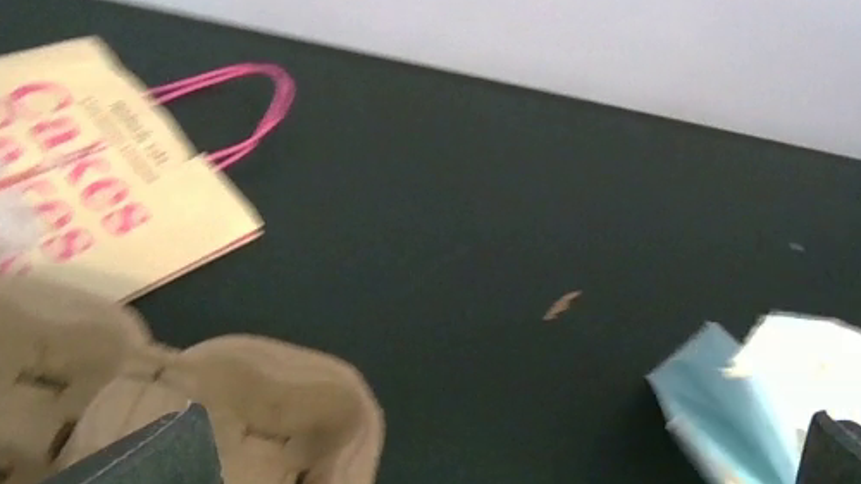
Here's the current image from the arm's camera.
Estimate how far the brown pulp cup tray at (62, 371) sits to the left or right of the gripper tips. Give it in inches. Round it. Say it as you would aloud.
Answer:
Left by nine inches
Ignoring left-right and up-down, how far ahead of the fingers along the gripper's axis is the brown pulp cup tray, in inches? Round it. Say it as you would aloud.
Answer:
Seven inches
